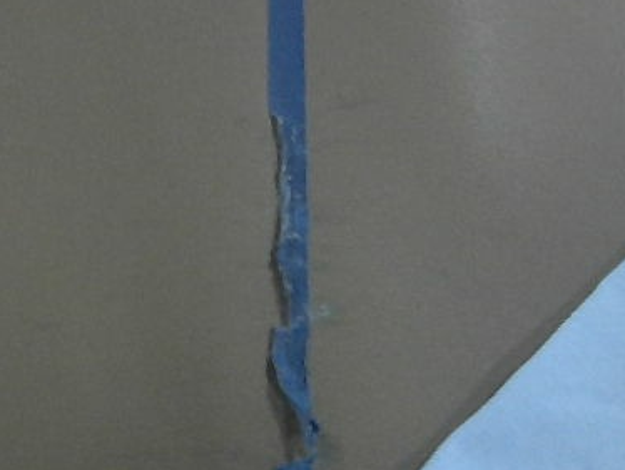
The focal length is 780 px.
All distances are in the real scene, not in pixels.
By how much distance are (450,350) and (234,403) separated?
56 mm

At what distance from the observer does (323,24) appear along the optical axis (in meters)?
0.22

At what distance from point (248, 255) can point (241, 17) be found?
70mm

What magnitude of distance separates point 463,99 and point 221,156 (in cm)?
7.1

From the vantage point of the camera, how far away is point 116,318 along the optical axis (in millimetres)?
181

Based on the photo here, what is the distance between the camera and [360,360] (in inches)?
7.50

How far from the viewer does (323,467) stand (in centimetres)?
17.9

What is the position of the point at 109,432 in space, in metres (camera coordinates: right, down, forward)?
(-0.046, 0.045, 0.171)

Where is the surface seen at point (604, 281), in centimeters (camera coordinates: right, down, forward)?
(7.6, 1.3, 21.3)

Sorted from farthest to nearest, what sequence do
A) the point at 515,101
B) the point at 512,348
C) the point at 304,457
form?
the point at 515,101
the point at 512,348
the point at 304,457

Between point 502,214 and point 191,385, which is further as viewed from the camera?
point 502,214

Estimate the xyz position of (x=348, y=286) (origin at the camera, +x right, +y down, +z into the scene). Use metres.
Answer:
(0.009, 0.013, 0.197)

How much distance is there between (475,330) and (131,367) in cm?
8.7

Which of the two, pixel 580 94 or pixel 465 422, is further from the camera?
pixel 580 94

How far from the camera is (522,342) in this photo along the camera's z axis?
20.2 cm

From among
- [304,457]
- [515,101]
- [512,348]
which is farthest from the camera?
[515,101]

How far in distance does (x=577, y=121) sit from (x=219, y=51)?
0.10 meters

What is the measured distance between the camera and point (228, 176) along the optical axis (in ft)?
0.66

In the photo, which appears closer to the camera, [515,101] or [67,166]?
[67,166]

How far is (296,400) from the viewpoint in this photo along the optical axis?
0.18 metres

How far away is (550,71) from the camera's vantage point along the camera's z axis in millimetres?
235

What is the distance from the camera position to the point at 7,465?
164mm
